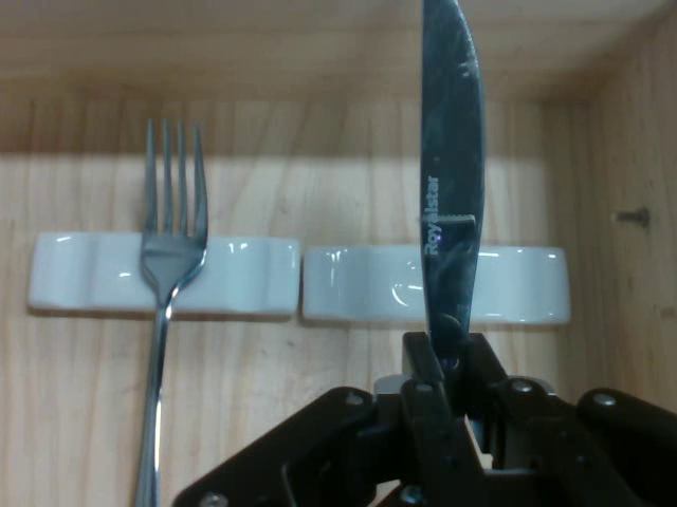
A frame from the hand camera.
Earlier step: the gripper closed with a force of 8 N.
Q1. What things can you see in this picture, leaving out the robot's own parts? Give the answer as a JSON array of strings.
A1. ["fork", "knife", "white ceramic rest", "white ceramic rest", "wooden box", "screw"]

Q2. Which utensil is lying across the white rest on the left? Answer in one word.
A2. Fork

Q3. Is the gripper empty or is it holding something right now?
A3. The gripper is holding something.

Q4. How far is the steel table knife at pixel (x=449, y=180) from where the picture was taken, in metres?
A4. 0.171 m.

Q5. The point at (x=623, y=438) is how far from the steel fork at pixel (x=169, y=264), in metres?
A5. 0.192 m.

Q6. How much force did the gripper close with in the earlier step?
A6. It closed with a force of 8 N.

